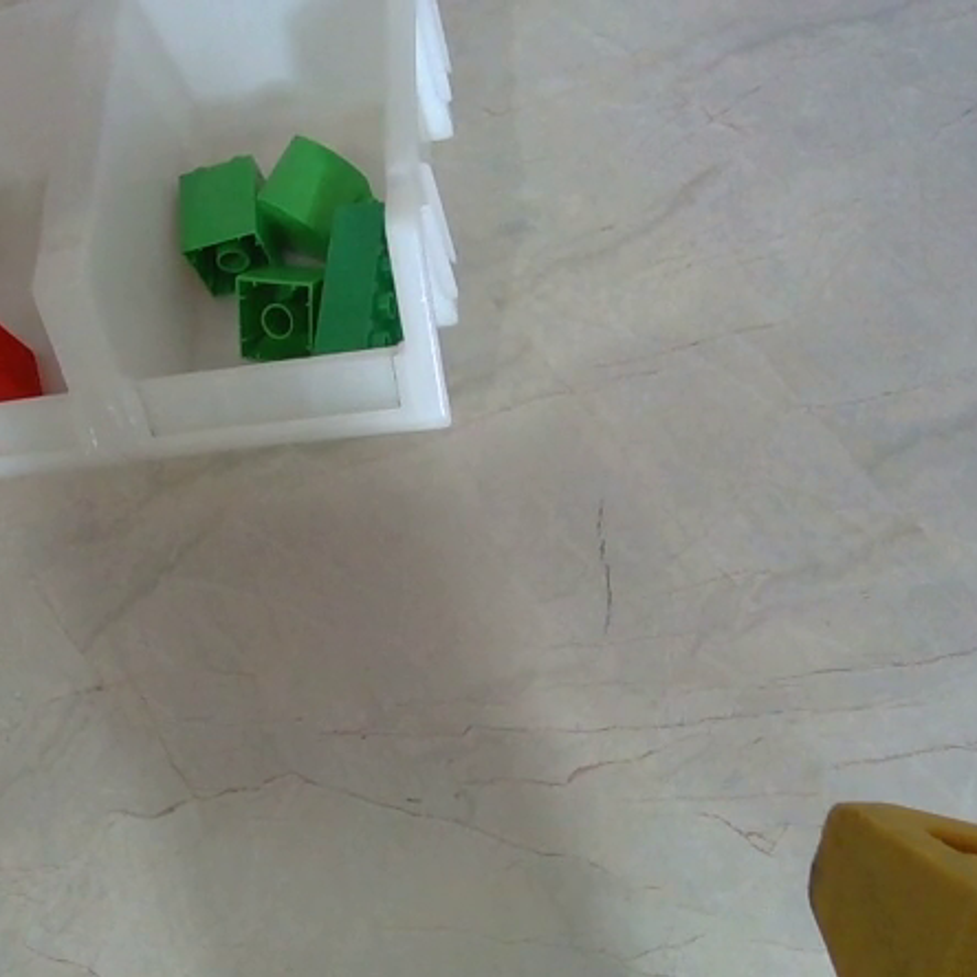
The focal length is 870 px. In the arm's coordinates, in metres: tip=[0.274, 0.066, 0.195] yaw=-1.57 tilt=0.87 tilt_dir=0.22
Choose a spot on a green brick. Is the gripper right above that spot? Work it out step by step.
Green brick: pixel (361, 302)
Spot straight below the gripper: (537, 872)
Gap right in the picture ≈ -0.043 m
Gap up in the picture ≈ 0.185 m
Picture right, in the arm's axes = (cos(yaw), sin(yaw)) = (cos(-1.57), sin(-1.57)) = (0.001, -1.000)
Picture up, in the arm's axes = (-sin(yaw), cos(yaw)) = (1.000, 0.001)
Move = gap right × picture right + gap up × picture up = -0.043 × (0.001, -1.000) + 0.185 × (1.000, 0.001) = (0.185, 0.043) m
New position = tip + move = (0.274, 0.066) + (0.185, 0.043) = (0.459, 0.109) m
Length of the move = √(0.185² + 0.043²) = 0.190 m
Lined up (within 0.02 m)? 0.190 ≥ 0.02, so no
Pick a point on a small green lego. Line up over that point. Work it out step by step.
Small green lego: pixel (278, 298)
Spot straight below the gripper: (537, 872)
Gap right in the picture ≈ -0.078 m
Gap up in the picture ≈ 0.200 m
Picture right, in the arm's axes = (cos(yaw), sin(yaw)) = (cos(-1.57), sin(-1.57)) = (0.001, -1.000)
Picture up, in the arm's axes = (-sin(yaw), cos(yaw)) = (1.000, 0.001)
Move = gap right × picture right + gap up × picture up = -0.078 × (0.001, -1.000) + 0.200 × (1.000, 0.001) = (0.200, 0.078) m
New position = tip + move = (0.274, 0.066) + (0.200, 0.078) = (0.474, 0.144) m
Length of the move = √(0.200² + 0.078²) = 0.215 m
Lined up before the move (within 0.02 m)? 0.215 ≥ 0.02, so no
